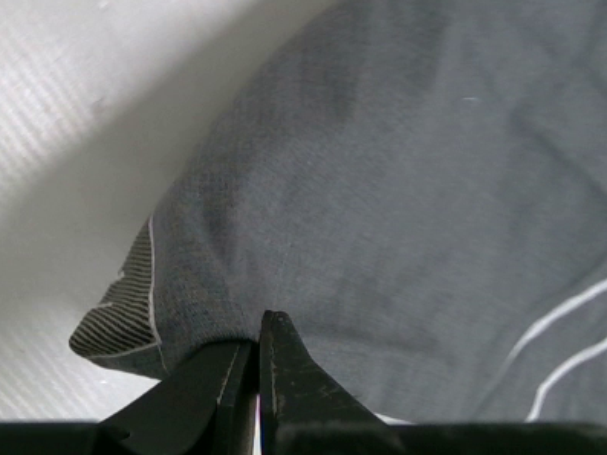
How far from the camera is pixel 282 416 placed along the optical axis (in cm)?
7.9

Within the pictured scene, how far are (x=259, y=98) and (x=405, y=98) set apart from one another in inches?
2.25

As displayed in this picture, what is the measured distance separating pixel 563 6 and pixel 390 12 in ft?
0.268

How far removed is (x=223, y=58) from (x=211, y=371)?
11.0cm

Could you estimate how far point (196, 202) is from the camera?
15.9 cm

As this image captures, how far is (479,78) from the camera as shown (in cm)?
22.7

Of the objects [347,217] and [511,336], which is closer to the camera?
[347,217]

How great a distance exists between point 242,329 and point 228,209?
0.050m

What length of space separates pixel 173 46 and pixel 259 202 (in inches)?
1.96

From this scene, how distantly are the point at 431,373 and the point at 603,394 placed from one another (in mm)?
141

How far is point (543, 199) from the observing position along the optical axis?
0.265 m

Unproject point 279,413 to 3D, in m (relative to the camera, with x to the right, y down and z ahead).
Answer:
(-0.003, 0.025, 0.080)

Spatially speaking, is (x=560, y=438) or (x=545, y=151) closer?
(x=560, y=438)

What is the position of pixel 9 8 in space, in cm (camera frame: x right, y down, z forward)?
(-6.8, -5.1, 13.7)

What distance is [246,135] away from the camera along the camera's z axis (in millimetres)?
174

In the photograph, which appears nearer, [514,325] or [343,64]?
[343,64]

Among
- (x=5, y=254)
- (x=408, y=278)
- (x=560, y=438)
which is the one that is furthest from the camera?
(x=408, y=278)

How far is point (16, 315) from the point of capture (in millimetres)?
147

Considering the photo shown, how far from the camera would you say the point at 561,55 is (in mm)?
244

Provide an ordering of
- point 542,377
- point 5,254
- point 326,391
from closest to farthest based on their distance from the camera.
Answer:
1. point 326,391
2. point 5,254
3. point 542,377

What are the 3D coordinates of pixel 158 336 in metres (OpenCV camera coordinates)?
(-0.034, 0.026, 0.138)

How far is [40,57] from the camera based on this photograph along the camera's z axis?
0.469 ft

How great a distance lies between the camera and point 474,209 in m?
0.249
